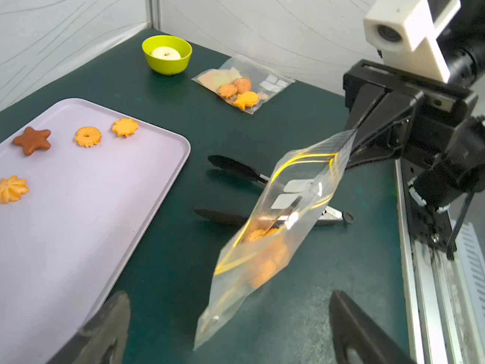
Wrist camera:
If you guide a person sharing the camera's view toward the dark brown star by clock directions, with 12 straight ahead, is it closer to 9 o'clock or 3 o'clock?
[A] 9 o'clock
[B] 3 o'clock
Answer:
[A]
If the image were flipped horizontally, which would be further left, the ringed round or the swirled flower located at (9, 189)?
[A] the swirled flower
[B] the ringed round
Answer:
[B]
Which direction, left or right, in the camera's frame, would you tell someone to slide the swirled flower located at (9, 189) so it sits level with the gripper side to side?
[A] right
[B] left
Answer:
[A]
Seen through the front of a slide of this image, which side holds the ringed round, left or right?
[A] right
[B] left
Answer:
[B]
With sorted(objs, key=lambda o: -o.x), would the dark brown star appear before or after a detection at the image's centre column?
[A] after
[B] before
Answer:
[A]
Within the frame, could more equal-width items be lined up side by side to the left of the lilac tray located at (31, 259) than to its right?
[A] yes
[B] no
Answer:
[B]
